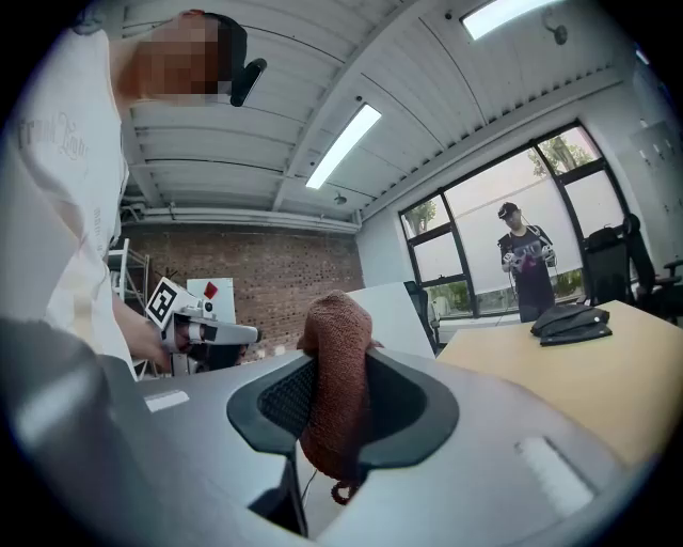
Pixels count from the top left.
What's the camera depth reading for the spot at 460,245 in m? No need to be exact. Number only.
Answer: 2.2
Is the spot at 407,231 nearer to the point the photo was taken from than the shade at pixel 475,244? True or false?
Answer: False
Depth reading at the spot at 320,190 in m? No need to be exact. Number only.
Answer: 2.6
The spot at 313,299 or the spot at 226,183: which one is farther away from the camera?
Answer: spot at 313,299
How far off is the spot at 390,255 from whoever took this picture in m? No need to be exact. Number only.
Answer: 3.1
